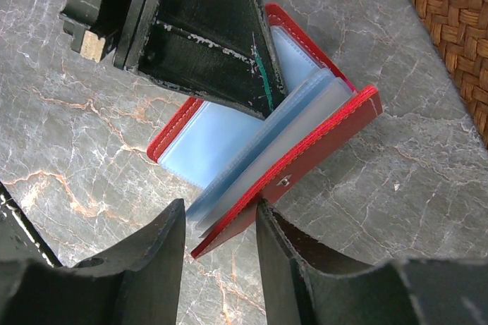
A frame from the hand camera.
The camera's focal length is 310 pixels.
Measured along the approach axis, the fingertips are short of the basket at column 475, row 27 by 6 centimetres.
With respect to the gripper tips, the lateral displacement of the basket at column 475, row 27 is 12 centimetres right.
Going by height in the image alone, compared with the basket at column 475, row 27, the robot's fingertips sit lower.
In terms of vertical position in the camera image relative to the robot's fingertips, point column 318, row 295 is further down.
